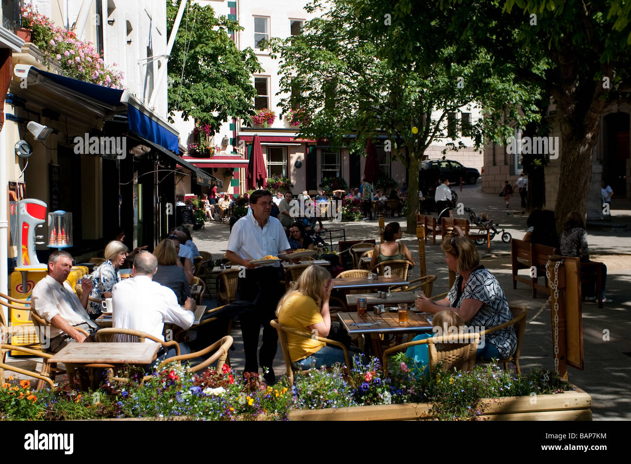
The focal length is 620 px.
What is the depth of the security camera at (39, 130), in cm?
842.2
